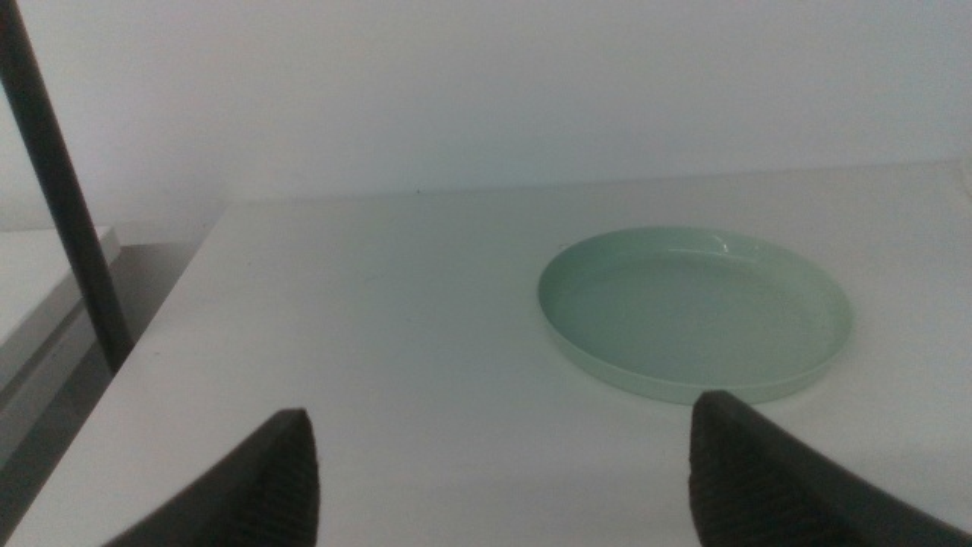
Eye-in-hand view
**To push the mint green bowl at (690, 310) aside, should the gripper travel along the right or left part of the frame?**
right

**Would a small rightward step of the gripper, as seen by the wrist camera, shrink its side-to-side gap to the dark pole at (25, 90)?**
no

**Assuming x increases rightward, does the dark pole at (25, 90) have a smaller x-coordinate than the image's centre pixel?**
yes

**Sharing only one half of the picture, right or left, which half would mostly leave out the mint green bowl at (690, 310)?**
left

